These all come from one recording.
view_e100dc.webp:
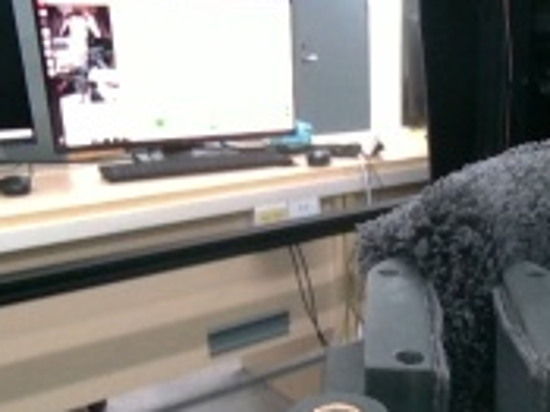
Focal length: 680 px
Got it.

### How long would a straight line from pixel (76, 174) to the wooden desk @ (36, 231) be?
1.2 feet

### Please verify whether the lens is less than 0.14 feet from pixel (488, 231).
nope

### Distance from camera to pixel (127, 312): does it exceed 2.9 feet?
yep

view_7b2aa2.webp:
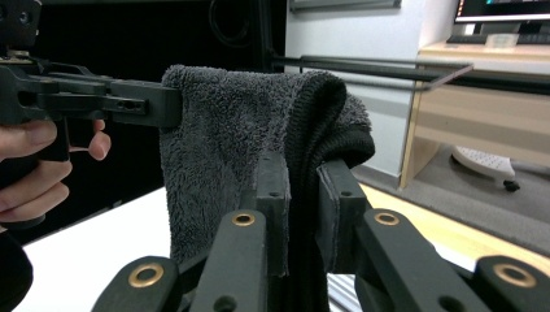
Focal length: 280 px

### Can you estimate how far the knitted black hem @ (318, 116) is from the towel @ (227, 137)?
0.2 feet

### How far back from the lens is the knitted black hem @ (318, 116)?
0.3 feet

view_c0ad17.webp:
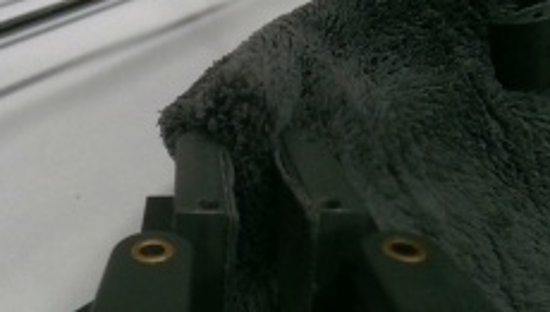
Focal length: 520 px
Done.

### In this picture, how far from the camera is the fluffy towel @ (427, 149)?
0.6 feet

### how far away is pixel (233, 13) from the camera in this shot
0.8 feet

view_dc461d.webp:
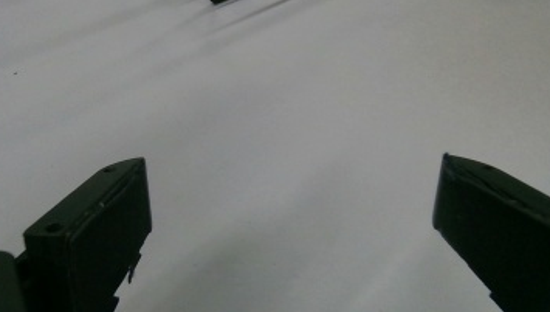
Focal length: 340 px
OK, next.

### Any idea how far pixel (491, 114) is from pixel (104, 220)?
0.7 feet

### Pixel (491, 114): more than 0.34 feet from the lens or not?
yep

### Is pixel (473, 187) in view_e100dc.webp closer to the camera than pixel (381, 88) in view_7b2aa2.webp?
yep

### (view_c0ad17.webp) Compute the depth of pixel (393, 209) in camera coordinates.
0.6 feet

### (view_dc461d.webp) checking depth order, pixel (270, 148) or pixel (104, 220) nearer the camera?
pixel (104, 220)

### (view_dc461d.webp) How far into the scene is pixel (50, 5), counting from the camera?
0.7 feet

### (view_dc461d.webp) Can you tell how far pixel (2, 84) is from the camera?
0.6 feet

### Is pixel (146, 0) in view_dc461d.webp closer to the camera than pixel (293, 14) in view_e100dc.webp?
yep

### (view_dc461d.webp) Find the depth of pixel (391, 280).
0.4 feet

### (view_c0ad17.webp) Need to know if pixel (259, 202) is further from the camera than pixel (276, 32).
nope

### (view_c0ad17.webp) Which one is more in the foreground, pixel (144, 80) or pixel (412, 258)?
pixel (412, 258)

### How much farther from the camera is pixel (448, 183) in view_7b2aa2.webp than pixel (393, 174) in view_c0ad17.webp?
4.5 feet

